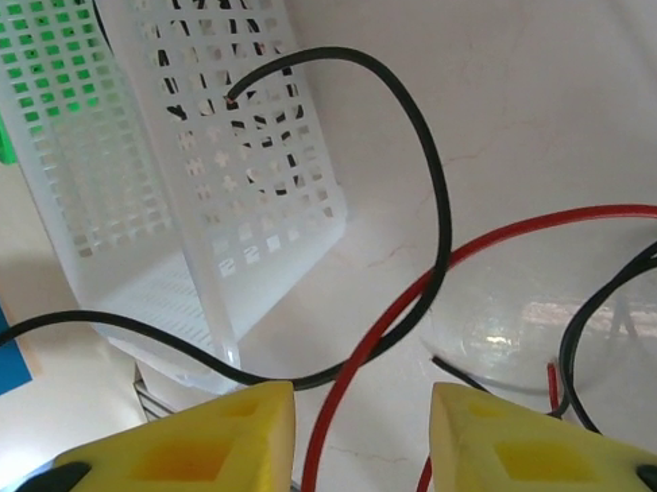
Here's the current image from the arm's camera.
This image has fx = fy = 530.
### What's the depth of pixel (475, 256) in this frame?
Estimated at 0.230 metres.

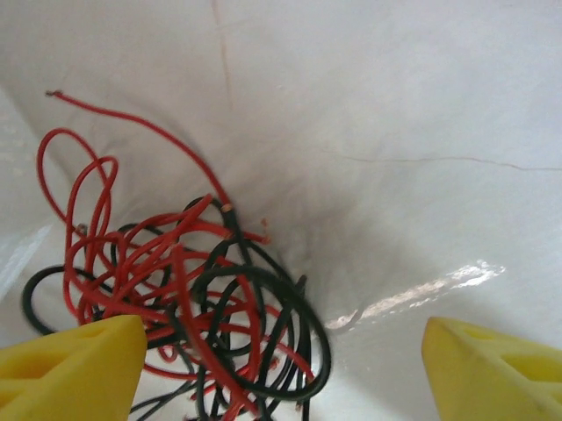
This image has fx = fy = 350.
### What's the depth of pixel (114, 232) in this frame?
Estimated at 0.191 metres.

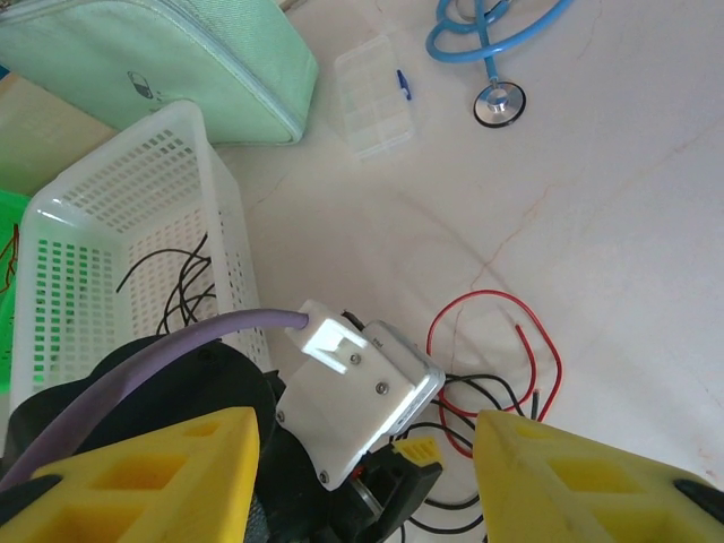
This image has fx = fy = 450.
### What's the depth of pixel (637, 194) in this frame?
Estimated at 0.335 metres.

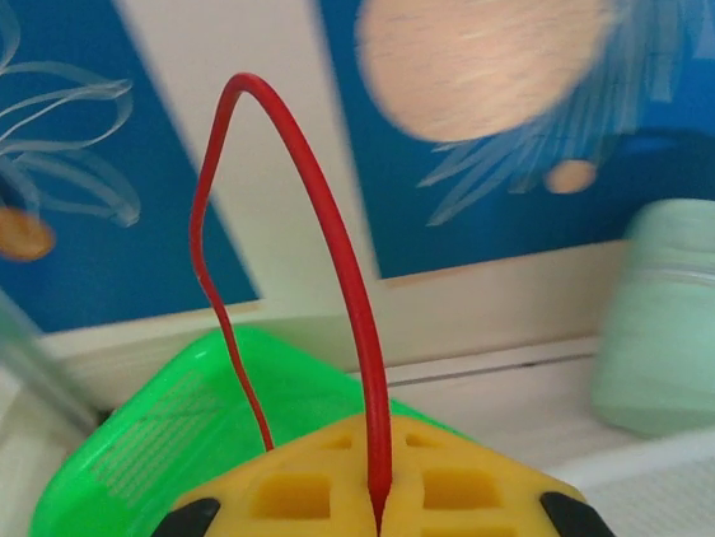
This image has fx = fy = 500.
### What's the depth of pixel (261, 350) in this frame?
Estimated at 0.528 metres.

